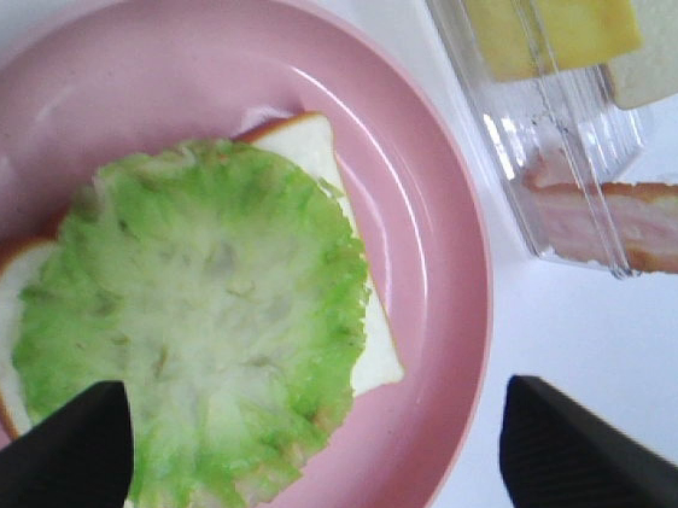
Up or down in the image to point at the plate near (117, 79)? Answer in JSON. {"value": "up"}
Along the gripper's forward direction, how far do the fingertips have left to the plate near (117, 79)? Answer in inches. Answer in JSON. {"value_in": 3.7}
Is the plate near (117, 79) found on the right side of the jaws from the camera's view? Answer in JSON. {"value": false}
